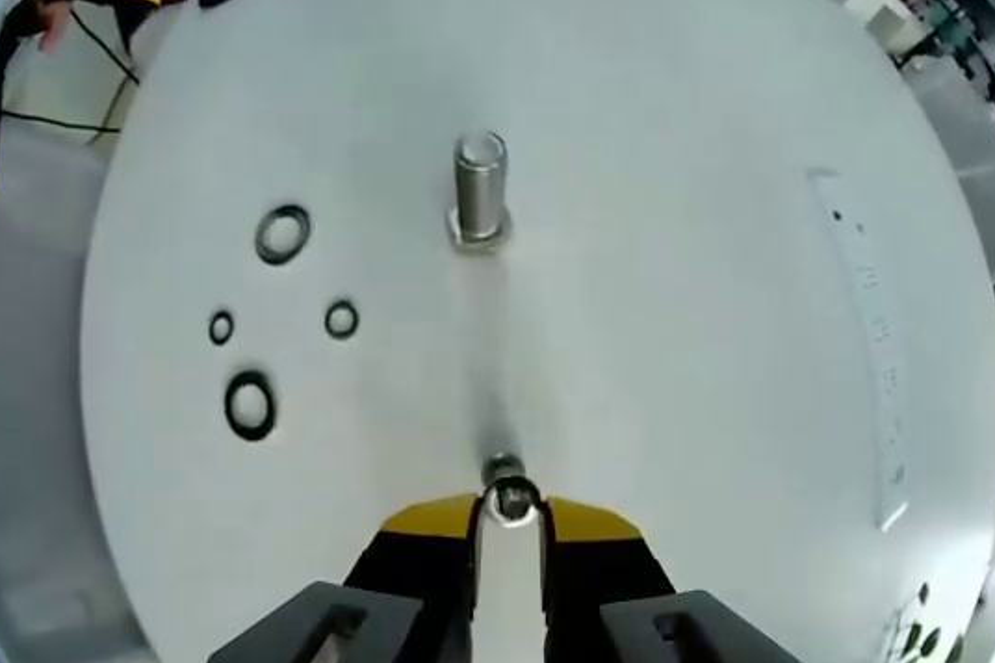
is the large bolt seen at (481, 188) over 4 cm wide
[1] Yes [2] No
[2] No
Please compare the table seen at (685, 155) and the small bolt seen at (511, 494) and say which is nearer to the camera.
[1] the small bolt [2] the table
[1] the small bolt
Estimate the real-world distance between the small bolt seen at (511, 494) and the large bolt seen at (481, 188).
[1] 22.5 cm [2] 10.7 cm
[2] 10.7 cm
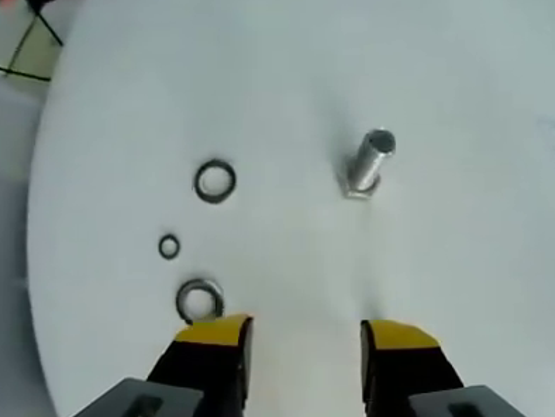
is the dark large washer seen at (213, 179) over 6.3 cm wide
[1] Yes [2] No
[2] No
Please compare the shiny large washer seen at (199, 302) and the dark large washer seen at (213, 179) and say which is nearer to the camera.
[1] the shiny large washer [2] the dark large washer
[1] the shiny large washer
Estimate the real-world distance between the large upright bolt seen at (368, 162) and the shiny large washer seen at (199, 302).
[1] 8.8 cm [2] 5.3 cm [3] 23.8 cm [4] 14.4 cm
[4] 14.4 cm
